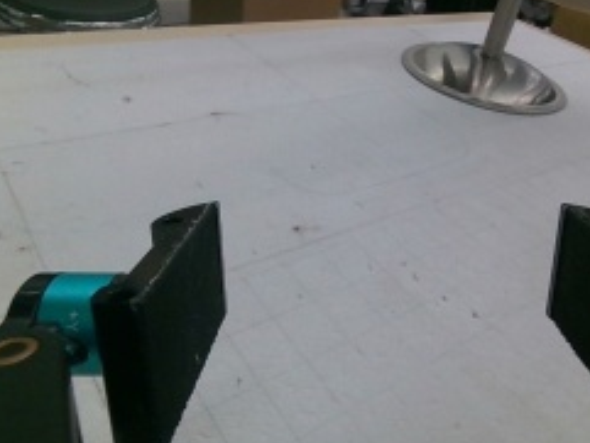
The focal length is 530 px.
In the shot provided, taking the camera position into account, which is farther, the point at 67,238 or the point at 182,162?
the point at 182,162

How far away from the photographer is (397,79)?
0.426 meters

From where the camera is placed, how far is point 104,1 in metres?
1.122

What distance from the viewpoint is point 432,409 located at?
18.4 cm

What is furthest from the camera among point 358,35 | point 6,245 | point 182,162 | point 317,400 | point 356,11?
point 356,11

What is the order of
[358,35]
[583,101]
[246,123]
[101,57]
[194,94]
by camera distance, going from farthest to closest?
[358,35] > [583,101] > [101,57] > [194,94] > [246,123]

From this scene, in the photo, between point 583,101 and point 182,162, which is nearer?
point 182,162

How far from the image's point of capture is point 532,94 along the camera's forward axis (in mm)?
432

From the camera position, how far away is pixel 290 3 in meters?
1.862

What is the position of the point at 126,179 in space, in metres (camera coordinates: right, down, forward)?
(-0.083, -0.021, 0.271)

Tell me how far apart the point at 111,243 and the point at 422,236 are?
14.5cm

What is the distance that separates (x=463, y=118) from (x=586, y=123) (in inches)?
4.54

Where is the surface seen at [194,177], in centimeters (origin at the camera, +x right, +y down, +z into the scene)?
(-5.1, -2.3, 28.0)

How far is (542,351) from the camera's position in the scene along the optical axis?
212mm

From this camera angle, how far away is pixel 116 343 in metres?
0.072

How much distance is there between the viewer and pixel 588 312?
8.8cm

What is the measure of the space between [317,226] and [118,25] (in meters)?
0.981

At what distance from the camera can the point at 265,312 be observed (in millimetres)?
212

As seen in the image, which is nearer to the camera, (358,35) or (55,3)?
(358,35)

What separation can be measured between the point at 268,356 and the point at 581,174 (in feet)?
0.852

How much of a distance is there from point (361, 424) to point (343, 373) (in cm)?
2.1

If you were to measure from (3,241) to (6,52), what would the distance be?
0.656 feet

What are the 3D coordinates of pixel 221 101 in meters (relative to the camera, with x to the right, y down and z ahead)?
(-0.048, -0.079, 0.354)
